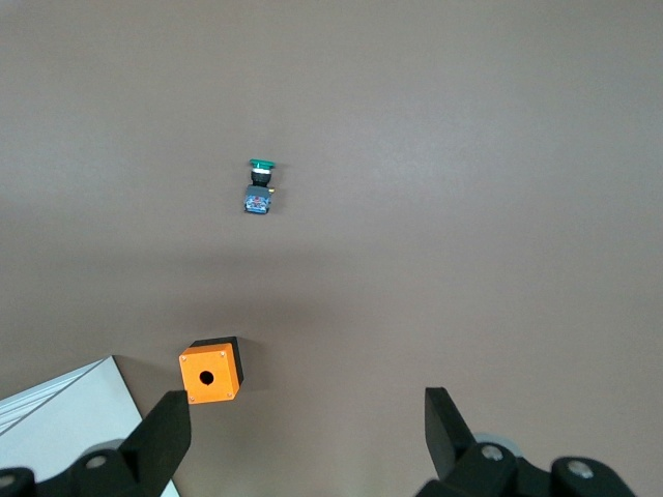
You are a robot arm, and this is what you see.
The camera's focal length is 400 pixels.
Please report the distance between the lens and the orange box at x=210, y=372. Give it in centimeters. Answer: About 59.2 centimeters.
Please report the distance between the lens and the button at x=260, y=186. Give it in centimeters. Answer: About 60.3 centimeters.
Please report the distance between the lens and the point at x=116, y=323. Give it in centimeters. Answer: About 65.1 centimeters.
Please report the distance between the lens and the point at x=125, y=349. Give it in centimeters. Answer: About 65.7 centimeters.
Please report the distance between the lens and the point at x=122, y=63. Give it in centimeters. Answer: About 59.5 centimeters.
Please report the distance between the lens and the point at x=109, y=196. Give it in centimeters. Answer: About 62.3 centimeters.
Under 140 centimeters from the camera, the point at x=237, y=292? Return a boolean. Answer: true
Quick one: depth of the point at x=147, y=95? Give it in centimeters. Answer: I'd estimate 60.1 centimeters.
